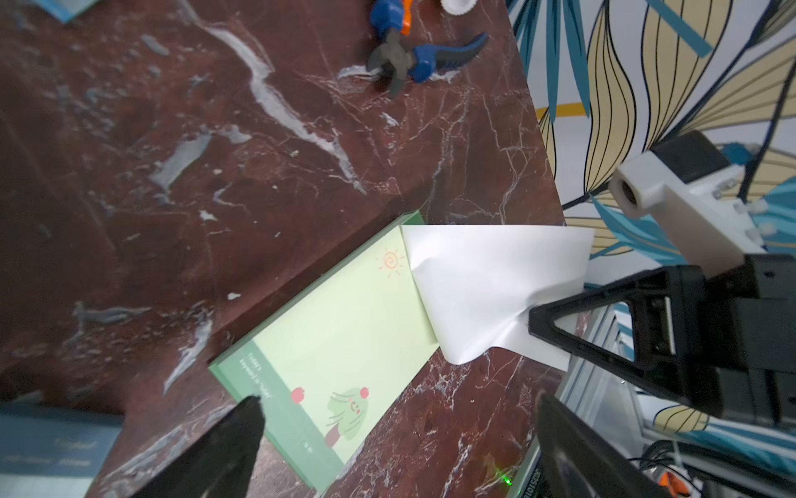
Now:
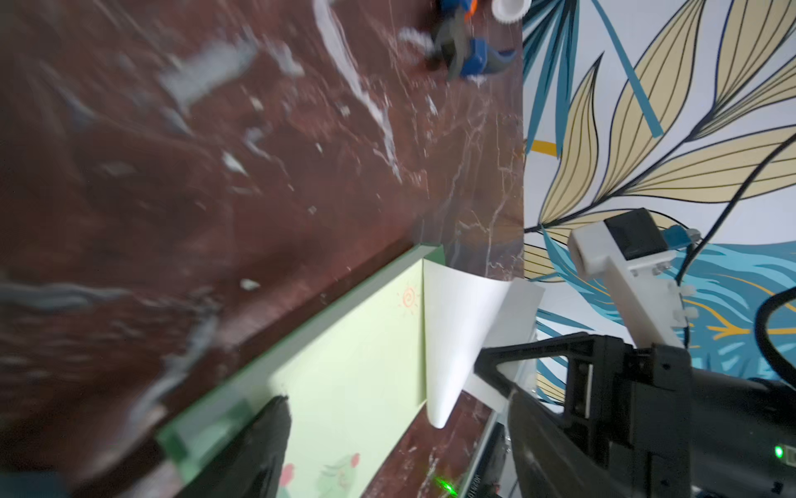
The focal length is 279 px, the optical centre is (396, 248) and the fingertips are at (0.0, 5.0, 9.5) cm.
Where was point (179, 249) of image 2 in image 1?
[178, 278]
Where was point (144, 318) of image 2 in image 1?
[163, 325]
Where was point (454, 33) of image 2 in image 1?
[389, 53]
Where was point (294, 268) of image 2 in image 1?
[269, 279]
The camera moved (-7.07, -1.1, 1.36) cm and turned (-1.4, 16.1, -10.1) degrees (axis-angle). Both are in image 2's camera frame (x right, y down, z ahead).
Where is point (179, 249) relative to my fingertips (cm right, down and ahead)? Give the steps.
Match in image 1: (178, 278)
Lens distortion: small
Without the rotation = (178, 278) rotated by (1.4, -16.1, 10.1) degrees = (9, 220)
Parallax in x = 9 − 179 = -170 px
Pixels from centre = 9 − 396 = -387 px
Depth = (focal length × move right − pixels from centre × move ahead) ÷ parallax = (279 × (-7.07) − (-387) × 1.36) ÷ (-170) = (-1972.53 − (-526.32)) ÷ (-170) = -1446.21 ÷ (-170) = 8.5 cm
Right of the camera = (x − centre x) × depth ÷ focal length = (179 − 396) × 8.5 ÷ 279 = -6.6 cm
Down from the camera = (y − centre y) × depth ÷ focal length = (249 − 248) × 8.5 ÷ 279 = 0.0 cm
From the fingertips = (right, down, depth) − fingertips = (-6.6, 0.0, 8.5) − (0.0, 5.0, 9.5) = (-6.6, -5.0, -1.0) cm
Between the fingers? no
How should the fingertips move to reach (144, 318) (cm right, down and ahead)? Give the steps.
Match in image 1: (163, 325)
Lens distortion: small
Without the rotation = (163, 325) rotated by (1.4, -16.1, 10.1) degrees = (-30, 279)
Parallax in x = -30 − 144 = -174 px
Pixels from centre = -30 − 396 = -426 px
Depth = (focal length × move right − pixels from centre × move ahead) ÷ parallax = (279 × (-7.07) − (-426) × 1.36) ÷ (-174) = (-1972.53 − (-579.36)) ÷ (-174) = -1393.17 ÷ (-174) = 8.0 cm
Right of the camera = (x − centre x) × depth ÷ focal length = (144 − 396) × 8.0 ÷ 279 = -7.2 cm
Down from the camera = (y − centre y) × depth ÷ focal length = (318 − 248) × 8.0 ÷ 279 = 2.0 cm
From the fingertips = (right, down, depth) − fingertips = (-7.2, 2.0, 8.0) − (0.0, 5.0, 9.5) = (-7.2, -3.0, -1.5) cm
Between the fingers? no
